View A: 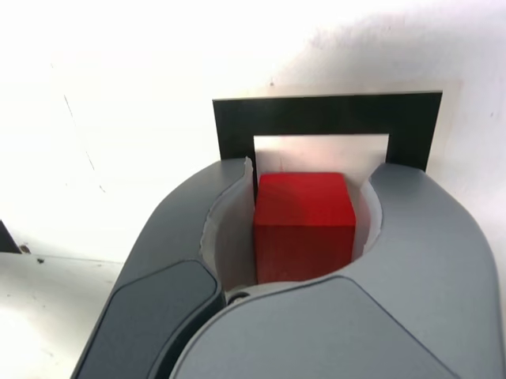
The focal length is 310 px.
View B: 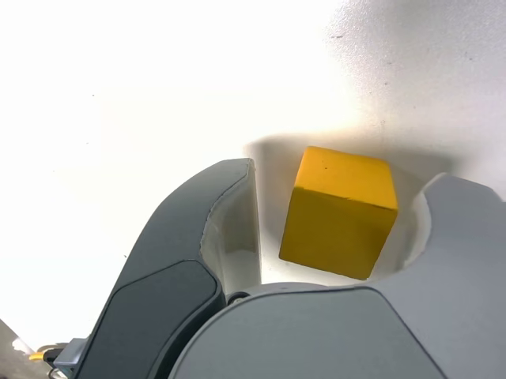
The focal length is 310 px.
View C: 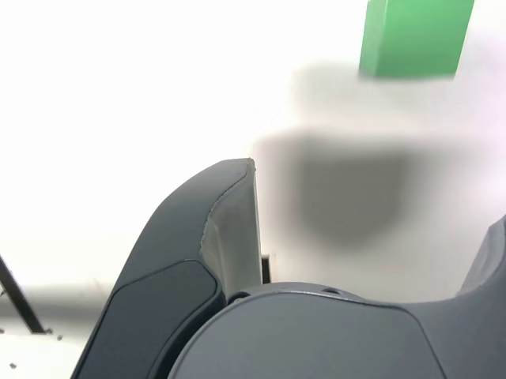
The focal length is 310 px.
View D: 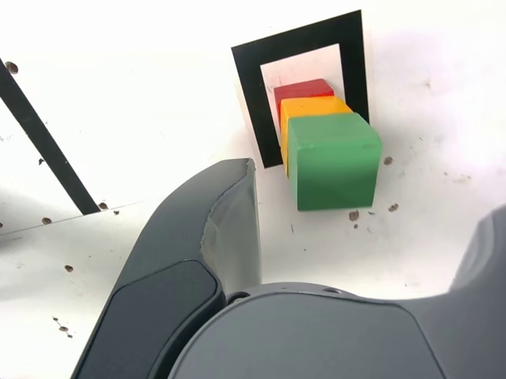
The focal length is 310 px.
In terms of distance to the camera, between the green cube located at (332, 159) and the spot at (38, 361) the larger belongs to the spot at (38, 361).
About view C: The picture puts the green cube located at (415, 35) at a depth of 15 cm.
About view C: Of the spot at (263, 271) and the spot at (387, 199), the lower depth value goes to the spot at (387, 199).
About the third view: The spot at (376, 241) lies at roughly 25 cm from the camera.
